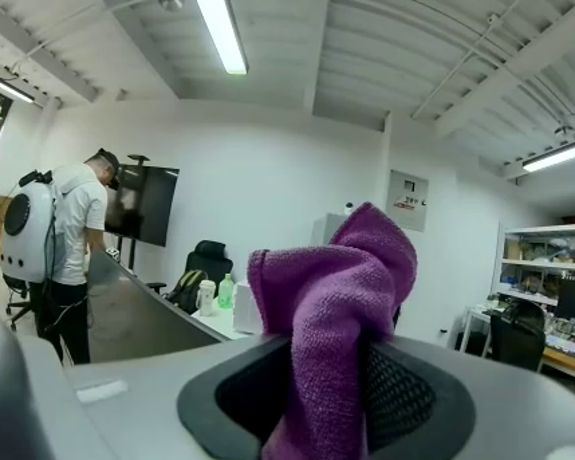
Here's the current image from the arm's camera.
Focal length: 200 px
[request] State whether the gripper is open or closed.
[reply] The gripper is closed on a purple cloth.
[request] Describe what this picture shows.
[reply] A purple cloth is held up between dark gripper fingers in a white-walled workspace, with a person in a white top standing on the left and shelves and a desk on the right.
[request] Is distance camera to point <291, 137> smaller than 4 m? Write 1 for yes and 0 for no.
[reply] 1
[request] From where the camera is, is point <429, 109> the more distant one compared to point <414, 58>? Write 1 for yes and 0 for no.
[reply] 1
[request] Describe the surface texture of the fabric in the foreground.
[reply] fuzzy, like terry towelling
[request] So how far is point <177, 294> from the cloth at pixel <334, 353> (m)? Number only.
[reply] 1.85
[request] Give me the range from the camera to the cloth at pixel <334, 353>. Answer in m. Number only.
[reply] 0.07
